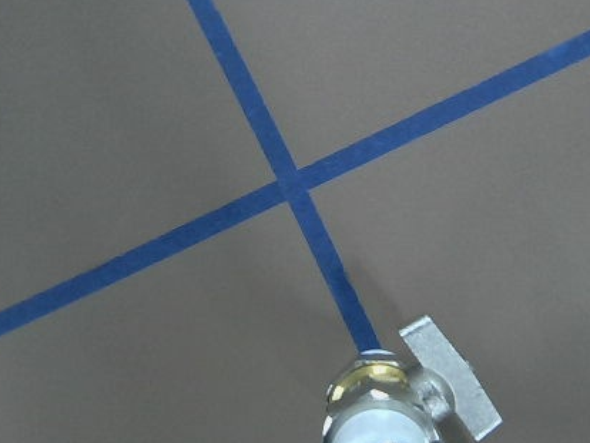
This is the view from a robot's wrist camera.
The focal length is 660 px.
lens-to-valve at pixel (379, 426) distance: 21 cm
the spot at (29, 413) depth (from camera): 31 cm
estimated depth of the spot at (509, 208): 28 cm
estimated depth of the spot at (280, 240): 29 cm
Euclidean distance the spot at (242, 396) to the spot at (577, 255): 16 cm
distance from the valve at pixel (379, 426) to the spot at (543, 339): 11 cm
